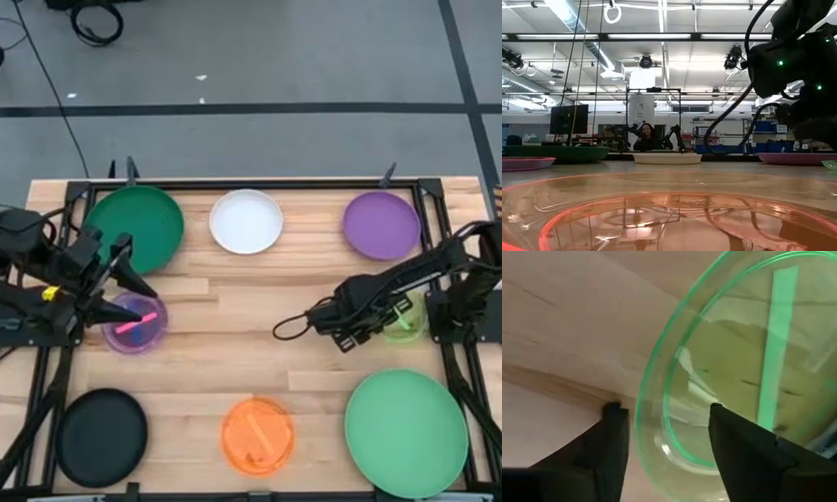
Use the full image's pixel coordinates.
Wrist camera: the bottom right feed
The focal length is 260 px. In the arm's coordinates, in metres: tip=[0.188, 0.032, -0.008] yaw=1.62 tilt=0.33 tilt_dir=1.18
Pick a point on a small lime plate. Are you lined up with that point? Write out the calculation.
Small lime plate: pixel (770, 344)
Going straight down, the gripper lands at: (664, 401)
Offset right in the picture ≈ 0.053 m
Offset up in the picture ≈ 0.021 m
Picture right, in the arm's axes = (cos(yaw), sin(yaw)) = (cos(1.62), sin(1.62)) = (-0.049, 0.999)
Picture up, in the arm's axes = (-sin(yaw), cos(yaw)) = (-0.999, -0.049)
Move = offset right × picture right + offset up × picture up = 0.053 × (-0.049, 0.999) + 0.021 × (-0.999, -0.049) = (-0.024, 0.052) m
New position = tip + move = (0.188, 0.032) + (-0.024, 0.052) = (0.164, 0.084) m
Length of the move = √((-0.024)² + 0.052²) = 0.057 m
Lined up (within 0.02 m)? 0.057 ≥ 0.02, so no
